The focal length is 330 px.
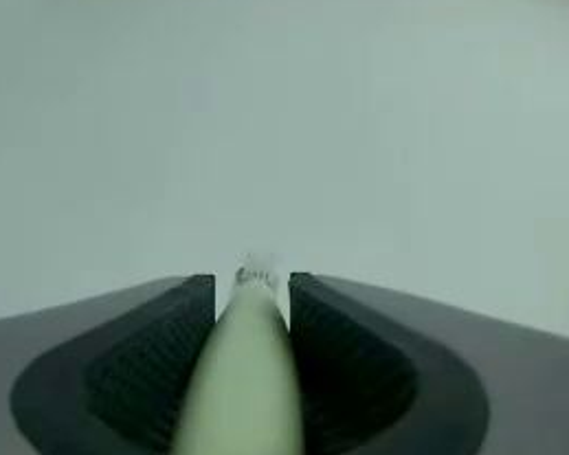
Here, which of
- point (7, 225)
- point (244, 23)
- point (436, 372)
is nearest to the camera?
point (436, 372)

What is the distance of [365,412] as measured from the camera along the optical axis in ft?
0.285

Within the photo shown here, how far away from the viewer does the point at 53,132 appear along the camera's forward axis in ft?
2.108

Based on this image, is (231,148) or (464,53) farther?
(464,53)

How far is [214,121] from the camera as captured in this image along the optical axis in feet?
2.225

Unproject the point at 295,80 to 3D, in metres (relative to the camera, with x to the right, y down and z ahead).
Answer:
(0.030, -0.332, 0.709)

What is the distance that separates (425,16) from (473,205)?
53.6cm

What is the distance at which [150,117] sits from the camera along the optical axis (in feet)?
2.190

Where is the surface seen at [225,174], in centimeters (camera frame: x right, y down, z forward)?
(-12.0, -10.3, 66.4)

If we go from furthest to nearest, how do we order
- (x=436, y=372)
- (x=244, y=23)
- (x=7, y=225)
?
(x=244, y=23) > (x=7, y=225) > (x=436, y=372)

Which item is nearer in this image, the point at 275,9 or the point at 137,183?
the point at 137,183

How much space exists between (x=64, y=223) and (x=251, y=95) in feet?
1.610

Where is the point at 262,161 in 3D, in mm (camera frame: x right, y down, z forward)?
(-44, -133, 675)

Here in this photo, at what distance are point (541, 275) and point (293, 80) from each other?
720 millimetres

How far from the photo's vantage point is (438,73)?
74.3 centimetres

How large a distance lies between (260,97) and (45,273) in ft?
1.948

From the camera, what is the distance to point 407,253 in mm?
671

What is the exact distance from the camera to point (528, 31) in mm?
796

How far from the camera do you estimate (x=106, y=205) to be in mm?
634

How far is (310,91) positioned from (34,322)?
0.727 metres

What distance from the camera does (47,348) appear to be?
0.208 feet

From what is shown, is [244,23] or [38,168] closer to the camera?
[38,168]

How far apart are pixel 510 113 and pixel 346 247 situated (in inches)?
22.01
